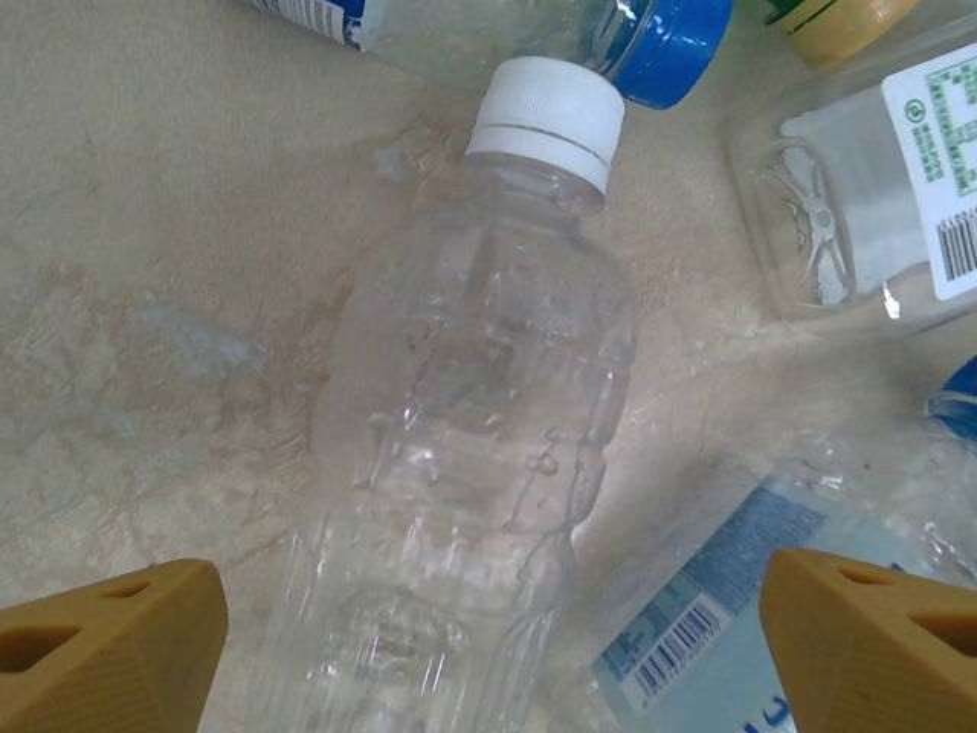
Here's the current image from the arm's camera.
**Give the blue label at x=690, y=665's location relative to the fingertip point as (x, y, z) in cm; axes follow the camera with x right, y down, z forward.**
(5.0, 3.9, 5.0)

